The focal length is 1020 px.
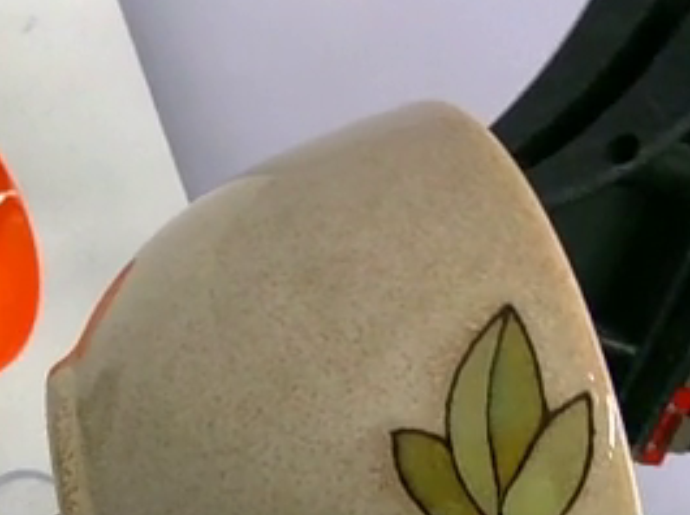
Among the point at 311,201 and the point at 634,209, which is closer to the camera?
the point at 311,201

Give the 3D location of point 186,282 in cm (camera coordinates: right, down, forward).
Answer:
(-1.9, 0.3, 12.7)

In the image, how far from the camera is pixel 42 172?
611mm

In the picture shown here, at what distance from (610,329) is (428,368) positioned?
0.12m

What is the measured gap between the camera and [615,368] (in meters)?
0.22

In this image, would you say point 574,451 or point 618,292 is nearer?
point 574,451

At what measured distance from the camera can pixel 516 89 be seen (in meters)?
0.73

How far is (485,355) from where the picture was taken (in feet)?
0.36

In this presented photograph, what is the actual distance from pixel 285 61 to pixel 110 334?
66.4 cm

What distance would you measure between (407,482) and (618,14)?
151 mm

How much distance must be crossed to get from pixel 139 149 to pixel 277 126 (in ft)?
0.37

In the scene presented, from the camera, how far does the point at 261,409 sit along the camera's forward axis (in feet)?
0.37

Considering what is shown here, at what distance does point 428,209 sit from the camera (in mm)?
121

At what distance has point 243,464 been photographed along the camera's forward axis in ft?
0.36

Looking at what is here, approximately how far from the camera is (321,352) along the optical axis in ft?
0.37

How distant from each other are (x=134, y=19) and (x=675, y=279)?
65.7 cm

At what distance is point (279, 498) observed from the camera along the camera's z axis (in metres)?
0.11

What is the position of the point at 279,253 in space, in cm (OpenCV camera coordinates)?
(-0.8, 0.0, 12.3)

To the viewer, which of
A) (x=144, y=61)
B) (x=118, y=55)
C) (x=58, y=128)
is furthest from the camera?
(x=144, y=61)

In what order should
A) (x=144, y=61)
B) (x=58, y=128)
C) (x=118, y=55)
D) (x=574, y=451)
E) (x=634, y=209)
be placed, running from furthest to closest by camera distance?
1. (x=144, y=61)
2. (x=118, y=55)
3. (x=58, y=128)
4. (x=634, y=209)
5. (x=574, y=451)

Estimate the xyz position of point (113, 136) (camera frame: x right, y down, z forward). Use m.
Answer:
(-0.151, -0.077, 0.695)

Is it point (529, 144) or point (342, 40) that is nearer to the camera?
point (529, 144)

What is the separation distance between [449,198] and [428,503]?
0.04 metres
